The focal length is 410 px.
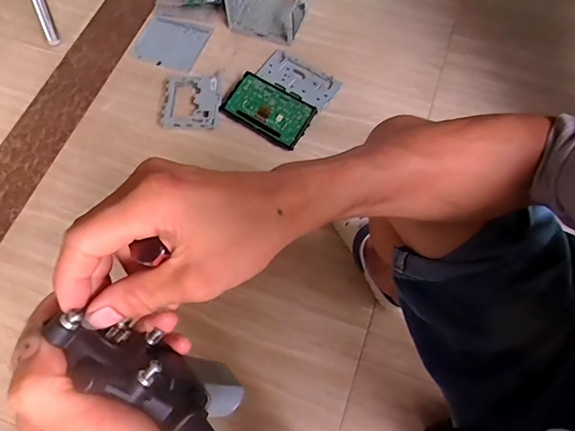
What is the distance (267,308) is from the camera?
2.671 feet

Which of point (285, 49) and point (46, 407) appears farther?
point (285, 49)

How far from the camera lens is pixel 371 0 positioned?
1057 mm

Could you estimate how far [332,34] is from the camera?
1.04 metres

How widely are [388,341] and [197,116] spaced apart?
64.2 cm

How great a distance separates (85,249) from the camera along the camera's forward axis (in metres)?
0.20

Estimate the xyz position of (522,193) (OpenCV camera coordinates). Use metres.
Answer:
(0.181, -0.017, 0.320)

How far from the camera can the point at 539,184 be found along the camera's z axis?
1.013 ft

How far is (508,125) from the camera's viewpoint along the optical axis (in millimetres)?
306

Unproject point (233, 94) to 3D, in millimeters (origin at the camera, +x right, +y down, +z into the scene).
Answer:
(-127, -285, 976)

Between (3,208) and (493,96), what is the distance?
115.1cm

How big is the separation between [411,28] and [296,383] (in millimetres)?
879

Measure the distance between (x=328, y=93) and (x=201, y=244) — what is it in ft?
2.75

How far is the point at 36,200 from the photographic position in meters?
0.92

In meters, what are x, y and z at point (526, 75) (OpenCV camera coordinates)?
(0.553, -0.325, 0.959)

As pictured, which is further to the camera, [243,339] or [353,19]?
[353,19]

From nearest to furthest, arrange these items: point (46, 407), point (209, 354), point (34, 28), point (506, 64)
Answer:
point (46, 407) → point (209, 354) → point (506, 64) → point (34, 28)

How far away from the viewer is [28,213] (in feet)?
2.99

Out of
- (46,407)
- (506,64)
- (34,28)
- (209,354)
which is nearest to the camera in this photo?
(46,407)

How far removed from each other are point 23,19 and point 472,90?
3.783 ft

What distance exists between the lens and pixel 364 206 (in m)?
0.28

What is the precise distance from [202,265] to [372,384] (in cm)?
65.1

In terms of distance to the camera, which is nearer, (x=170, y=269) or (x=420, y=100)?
(x=170, y=269)
